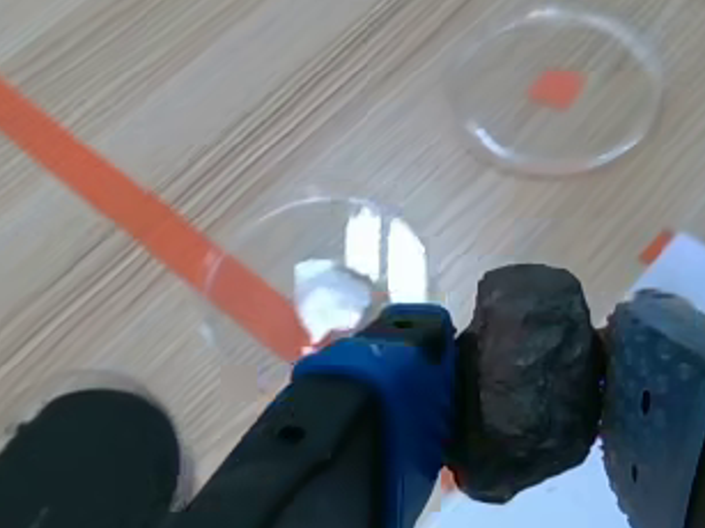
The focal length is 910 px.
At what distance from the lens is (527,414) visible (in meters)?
0.13

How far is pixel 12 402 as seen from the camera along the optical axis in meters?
0.36

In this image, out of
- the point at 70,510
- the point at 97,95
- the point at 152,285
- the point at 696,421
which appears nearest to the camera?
the point at 696,421

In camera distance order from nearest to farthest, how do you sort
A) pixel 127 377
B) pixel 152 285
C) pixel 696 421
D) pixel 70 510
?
pixel 696 421 → pixel 70 510 → pixel 127 377 → pixel 152 285

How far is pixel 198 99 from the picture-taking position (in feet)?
1.42

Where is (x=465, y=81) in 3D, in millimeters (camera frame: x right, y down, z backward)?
(51, -81, -410)

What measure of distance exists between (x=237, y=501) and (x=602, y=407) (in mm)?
68

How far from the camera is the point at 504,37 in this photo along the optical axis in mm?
421

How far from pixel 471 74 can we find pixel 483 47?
18mm

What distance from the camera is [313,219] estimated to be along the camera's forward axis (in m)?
0.38

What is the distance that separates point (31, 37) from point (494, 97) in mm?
239

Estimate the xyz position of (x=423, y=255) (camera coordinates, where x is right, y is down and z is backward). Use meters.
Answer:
(0.029, -0.003, -0.361)

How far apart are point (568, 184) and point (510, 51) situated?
8.1 cm

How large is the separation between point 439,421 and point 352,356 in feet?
0.07

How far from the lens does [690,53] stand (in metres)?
0.40

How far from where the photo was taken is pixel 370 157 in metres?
0.40

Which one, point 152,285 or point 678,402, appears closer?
point 678,402

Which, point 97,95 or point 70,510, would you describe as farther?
point 97,95

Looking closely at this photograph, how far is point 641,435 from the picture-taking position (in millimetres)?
123

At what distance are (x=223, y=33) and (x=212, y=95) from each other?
0.04 m

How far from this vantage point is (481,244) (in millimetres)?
359

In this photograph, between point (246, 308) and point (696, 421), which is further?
point (246, 308)

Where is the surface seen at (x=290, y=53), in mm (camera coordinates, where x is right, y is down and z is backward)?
(-28, -98, -441)
